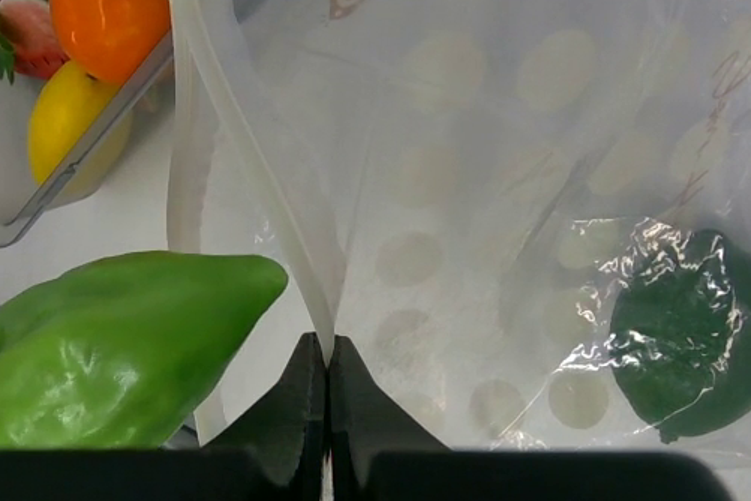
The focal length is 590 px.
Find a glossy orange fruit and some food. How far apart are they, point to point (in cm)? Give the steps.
Glossy orange fruit: at (110, 17), depth ≈ 29.3 cm
Food: at (699, 318), depth ≈ 26.7 cm
Offset across the image ≈ 31.8 cm
Depth offset = 29.3 − 26.7 = 2.6 cm
Distance = √(offset across the image² + depth offset²) = √(31.8² + 2.6²) = 31.9 cm
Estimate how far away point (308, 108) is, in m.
0.351
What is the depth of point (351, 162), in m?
0.346
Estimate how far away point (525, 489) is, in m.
0.033
